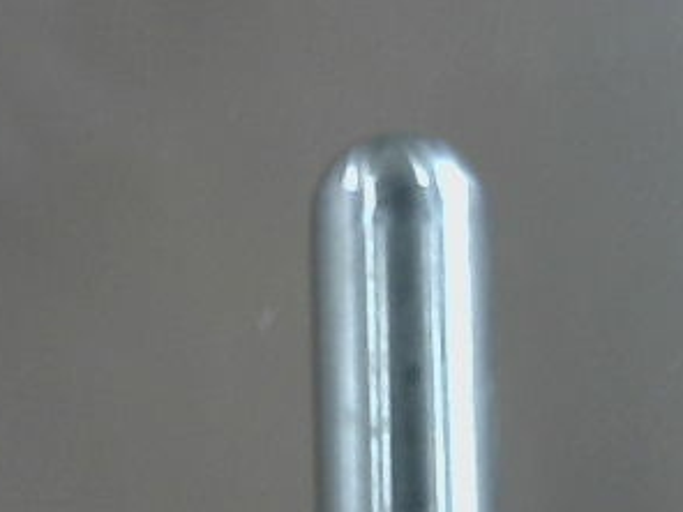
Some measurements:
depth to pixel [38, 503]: 255 millimeters
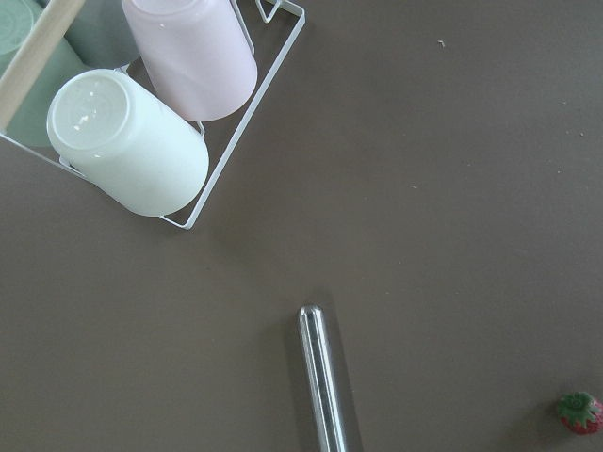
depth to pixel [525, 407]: 360 millimeters
